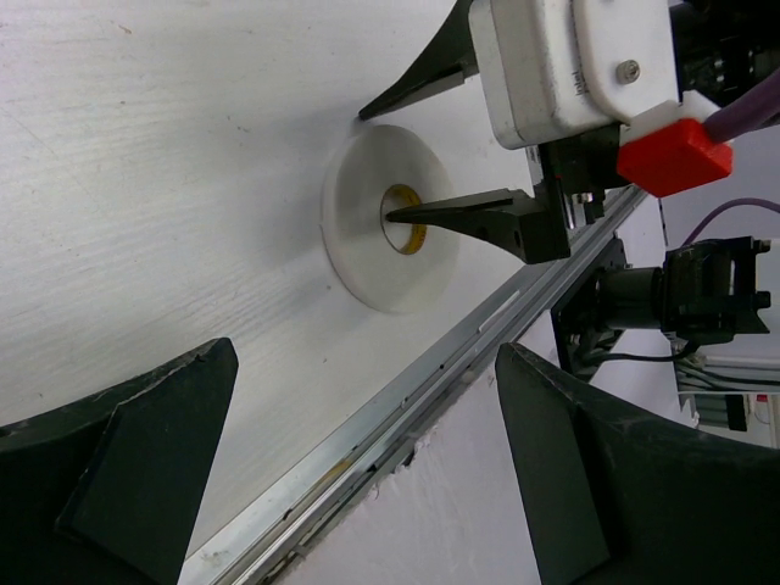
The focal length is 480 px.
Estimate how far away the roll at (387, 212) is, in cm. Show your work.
Real span ≈ 11.1 cm
Edge pixels: (375, 125), (402, 313)
Span in pixels = √((402 − 375)² + (313 − 125)²) = 190 px
Distance from the camera = focal length × real span / span in pixels = 480 × 11.1 / 190 = 28.0 cm
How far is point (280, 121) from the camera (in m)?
0.234
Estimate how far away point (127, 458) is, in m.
0.089
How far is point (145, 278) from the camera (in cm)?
18.6
